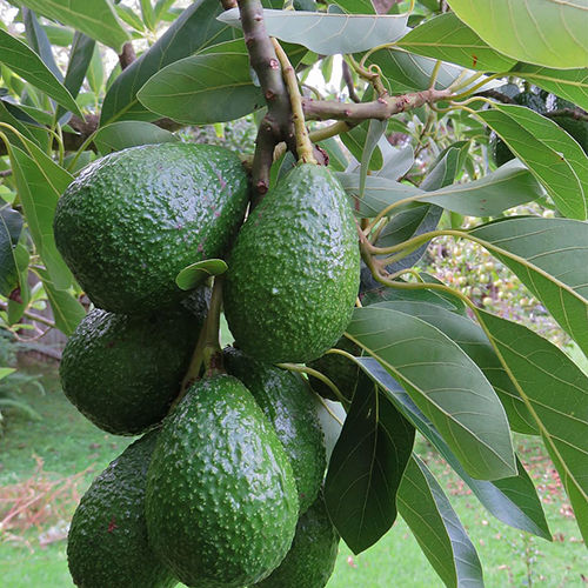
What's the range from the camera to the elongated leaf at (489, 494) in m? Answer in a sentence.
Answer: From the viewpoint of this photo, the elongated leaf at (489, 494) is 0.608 m away.
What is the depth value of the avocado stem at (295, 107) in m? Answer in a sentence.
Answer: The estimated depth of the avocado stem at (295, 107) from the camera is 0.505 m.
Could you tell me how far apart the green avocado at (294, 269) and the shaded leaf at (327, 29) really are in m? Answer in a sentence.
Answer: The direct distance between the green avocado at (294, 269) and the shaded leaf at (327, 29) works out to 0.136 m.
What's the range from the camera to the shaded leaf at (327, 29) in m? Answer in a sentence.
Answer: In camera coordinates, the shaded leaf at (327, 29) has a depth of 0.530 m.
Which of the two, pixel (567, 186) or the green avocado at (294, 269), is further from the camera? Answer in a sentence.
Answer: Measured from the camera, the farther of pixel (567, 186) and the green avocado at (294, 269) is pixel (567, 186).
